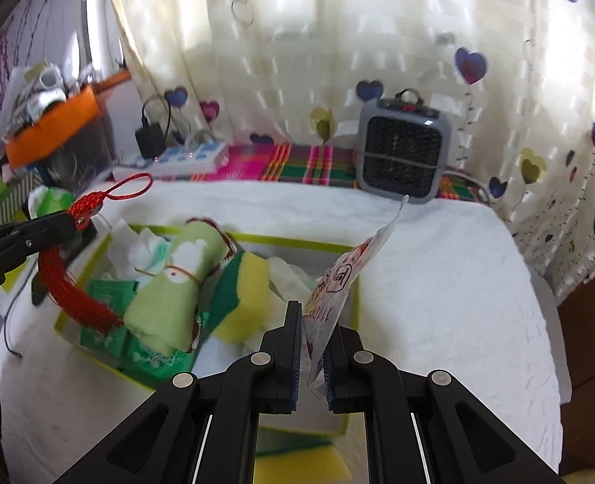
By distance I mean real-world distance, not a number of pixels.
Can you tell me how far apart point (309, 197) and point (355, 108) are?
18.0cm

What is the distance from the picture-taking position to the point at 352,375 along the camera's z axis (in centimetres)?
7.2

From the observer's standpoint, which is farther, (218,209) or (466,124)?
(466,124)

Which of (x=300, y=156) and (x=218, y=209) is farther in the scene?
(x=300, y=156)

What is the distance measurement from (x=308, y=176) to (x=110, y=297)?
30.9 centimetres

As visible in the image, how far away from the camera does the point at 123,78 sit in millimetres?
380

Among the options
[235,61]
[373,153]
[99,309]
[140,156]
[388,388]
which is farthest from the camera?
[140,156]

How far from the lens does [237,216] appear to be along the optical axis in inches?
11.65

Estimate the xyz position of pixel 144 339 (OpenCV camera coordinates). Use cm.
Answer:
(-10.9, 6.8, 14.5)

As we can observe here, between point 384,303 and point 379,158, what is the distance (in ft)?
0.589

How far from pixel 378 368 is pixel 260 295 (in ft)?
0.346

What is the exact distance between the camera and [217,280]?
19.5 centimetres

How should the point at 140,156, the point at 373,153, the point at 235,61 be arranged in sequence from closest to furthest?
1. the point at 373,153
2. the point at 235,61
3. the point at 140,156

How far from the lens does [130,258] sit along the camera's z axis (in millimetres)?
202

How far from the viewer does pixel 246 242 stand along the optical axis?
0.726ft

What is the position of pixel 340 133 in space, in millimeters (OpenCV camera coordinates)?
(74, -190, 407)

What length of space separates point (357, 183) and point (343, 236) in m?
0.126

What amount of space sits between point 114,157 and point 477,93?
817 millimetres

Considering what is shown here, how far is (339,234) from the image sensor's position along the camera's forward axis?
0.885ft

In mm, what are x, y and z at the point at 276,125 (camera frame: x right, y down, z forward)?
(-40, -210, 419)

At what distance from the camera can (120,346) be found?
157mm

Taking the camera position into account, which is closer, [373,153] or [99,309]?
[99,309]

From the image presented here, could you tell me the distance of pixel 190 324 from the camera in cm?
15.4
